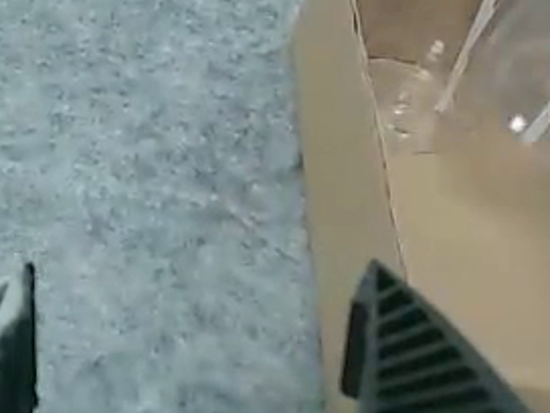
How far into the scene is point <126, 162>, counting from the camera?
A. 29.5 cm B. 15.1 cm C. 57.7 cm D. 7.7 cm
A
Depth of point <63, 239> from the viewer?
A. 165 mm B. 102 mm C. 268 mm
C
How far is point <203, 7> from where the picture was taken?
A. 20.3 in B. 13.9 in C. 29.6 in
B
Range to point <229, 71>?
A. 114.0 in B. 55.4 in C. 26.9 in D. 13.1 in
D
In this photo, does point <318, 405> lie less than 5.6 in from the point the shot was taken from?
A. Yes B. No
B
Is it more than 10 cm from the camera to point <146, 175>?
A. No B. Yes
B
